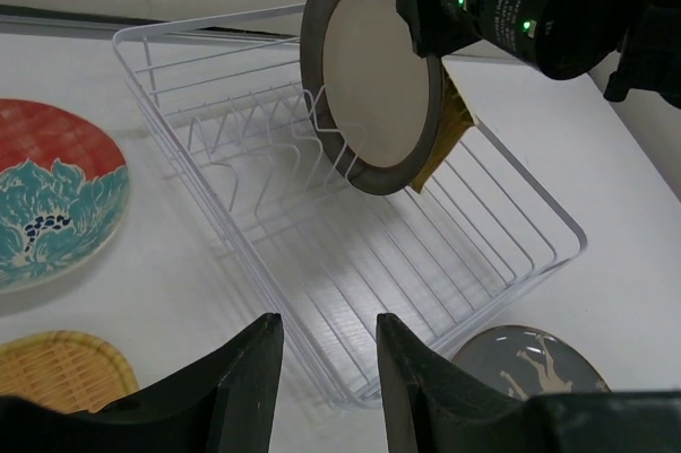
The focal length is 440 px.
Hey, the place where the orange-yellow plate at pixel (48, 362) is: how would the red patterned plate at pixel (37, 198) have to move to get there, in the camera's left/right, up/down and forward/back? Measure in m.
right 0.053 meters, down 0.139 meters, back 0.065 meters
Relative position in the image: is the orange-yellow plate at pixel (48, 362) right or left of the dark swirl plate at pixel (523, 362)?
left
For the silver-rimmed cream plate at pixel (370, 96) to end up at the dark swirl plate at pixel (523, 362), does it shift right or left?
right
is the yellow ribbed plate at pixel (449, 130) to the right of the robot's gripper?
yes
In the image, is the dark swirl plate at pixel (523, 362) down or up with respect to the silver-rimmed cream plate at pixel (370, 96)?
down
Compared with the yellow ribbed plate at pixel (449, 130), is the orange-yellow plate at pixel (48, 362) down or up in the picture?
down
